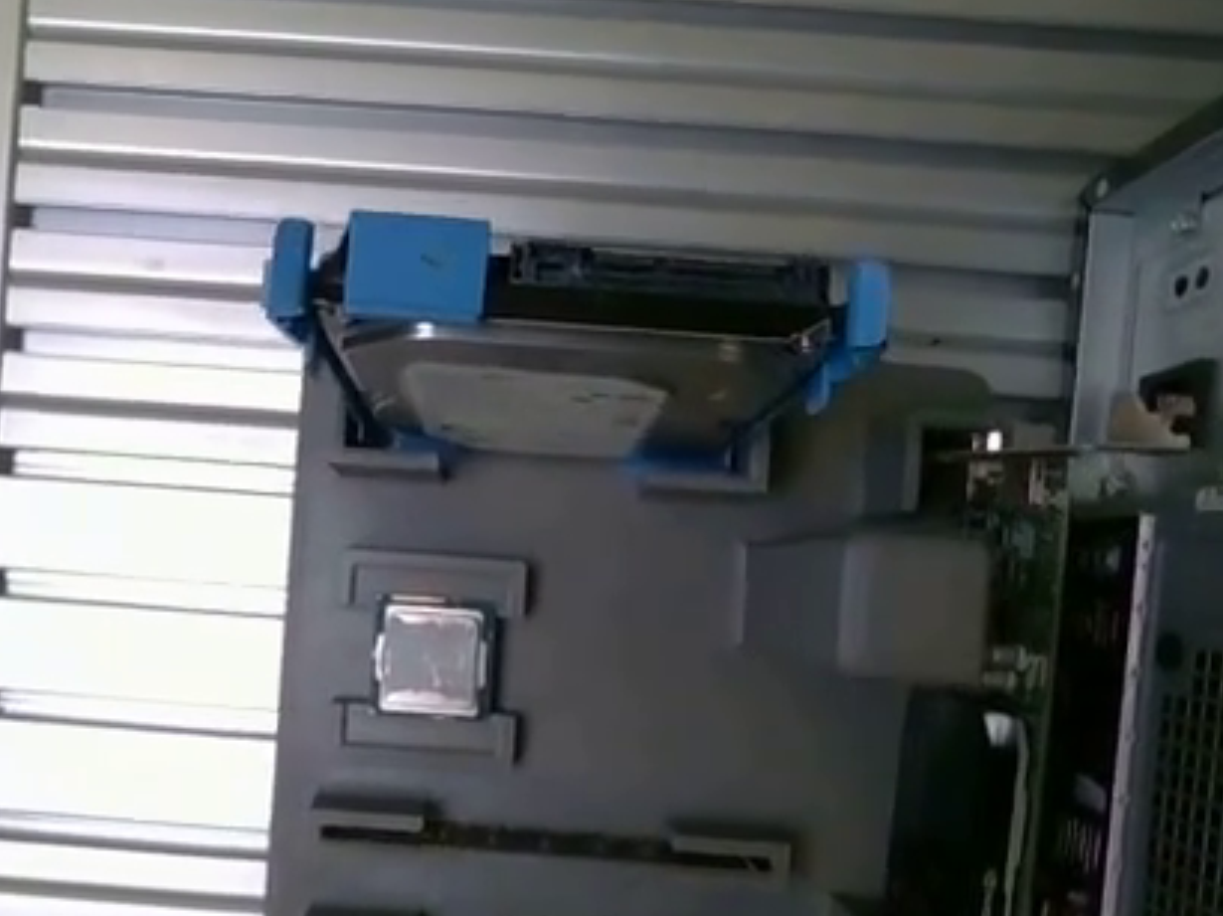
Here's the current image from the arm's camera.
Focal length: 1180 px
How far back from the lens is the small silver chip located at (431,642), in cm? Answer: Maybe 36.0 centimeters.
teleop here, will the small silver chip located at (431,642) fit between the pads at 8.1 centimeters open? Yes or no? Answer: Yes
